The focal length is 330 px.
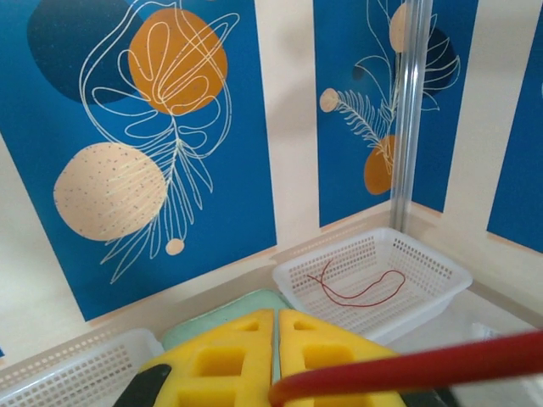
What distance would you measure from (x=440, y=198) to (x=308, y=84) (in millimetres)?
457

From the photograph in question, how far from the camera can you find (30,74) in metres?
0.448

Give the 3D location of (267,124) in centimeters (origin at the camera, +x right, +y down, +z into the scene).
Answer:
(-0.9, -15.6, 66.3)

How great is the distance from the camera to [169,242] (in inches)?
25.26

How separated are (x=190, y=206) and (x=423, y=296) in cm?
55.4

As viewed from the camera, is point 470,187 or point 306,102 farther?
point 470,187

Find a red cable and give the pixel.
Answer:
(424,367)

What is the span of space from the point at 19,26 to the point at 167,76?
0.193 meters

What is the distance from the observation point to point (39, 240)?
0.523 metres

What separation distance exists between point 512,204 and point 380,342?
1.348 feet

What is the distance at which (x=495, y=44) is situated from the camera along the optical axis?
643 millimetres

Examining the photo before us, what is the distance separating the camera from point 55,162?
0.499 m

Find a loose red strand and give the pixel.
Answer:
(357, 295)

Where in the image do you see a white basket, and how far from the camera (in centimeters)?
[441,267], 72.4 centimeters

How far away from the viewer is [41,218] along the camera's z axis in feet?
1.686

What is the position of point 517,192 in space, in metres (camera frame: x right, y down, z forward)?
(0.510, -0.021, 0.687)

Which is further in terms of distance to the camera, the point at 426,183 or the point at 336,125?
the point at 426,183

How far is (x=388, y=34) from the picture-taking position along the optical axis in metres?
0.740

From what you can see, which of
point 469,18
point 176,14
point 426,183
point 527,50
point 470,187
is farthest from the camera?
point 426,183

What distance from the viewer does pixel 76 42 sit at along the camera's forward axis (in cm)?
46.2
